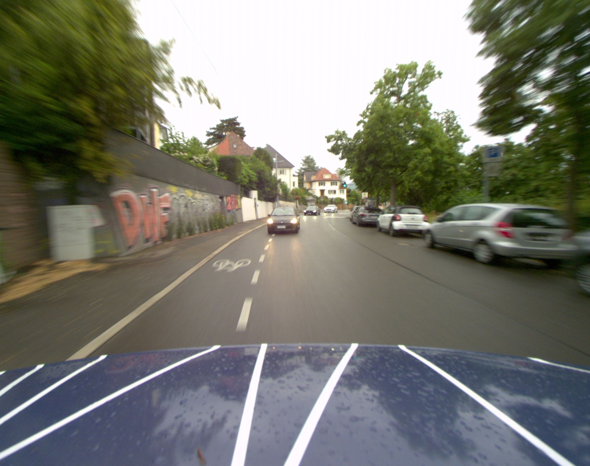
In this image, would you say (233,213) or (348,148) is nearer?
(233,213)

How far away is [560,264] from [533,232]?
1.04 metres

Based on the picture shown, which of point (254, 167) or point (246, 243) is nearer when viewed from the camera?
point (246, 243)

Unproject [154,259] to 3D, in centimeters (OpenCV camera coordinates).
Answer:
(-420, 78, 758)

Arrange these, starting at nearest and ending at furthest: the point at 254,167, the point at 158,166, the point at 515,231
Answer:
the point at 515,231 < the point at 158,166 < the point at 254,167

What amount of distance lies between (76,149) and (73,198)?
1358 millimetres

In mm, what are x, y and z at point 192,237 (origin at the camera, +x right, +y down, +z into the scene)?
(-4969, 223, 12321)

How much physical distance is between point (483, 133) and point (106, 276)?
34.6 ft

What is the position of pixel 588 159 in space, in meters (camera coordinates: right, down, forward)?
(7.30, -1.90, 7.54)

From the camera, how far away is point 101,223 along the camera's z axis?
6.74m

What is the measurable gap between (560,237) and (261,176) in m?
24.4

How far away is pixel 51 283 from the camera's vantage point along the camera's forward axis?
16.8 feet

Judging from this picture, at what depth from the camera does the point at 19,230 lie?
218 inches

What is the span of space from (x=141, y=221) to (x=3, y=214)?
11.4ft

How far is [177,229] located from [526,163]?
65.3 ft

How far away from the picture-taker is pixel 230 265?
7.58 m

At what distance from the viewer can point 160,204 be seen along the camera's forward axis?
9.63 metres

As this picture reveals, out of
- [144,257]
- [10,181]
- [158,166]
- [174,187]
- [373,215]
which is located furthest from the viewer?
[373,215]

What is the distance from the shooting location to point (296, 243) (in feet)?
36.8

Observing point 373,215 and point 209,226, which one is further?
point 373,215

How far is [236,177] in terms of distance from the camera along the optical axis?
2117 cm

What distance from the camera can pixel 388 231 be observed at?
16511 mm

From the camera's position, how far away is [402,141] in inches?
901
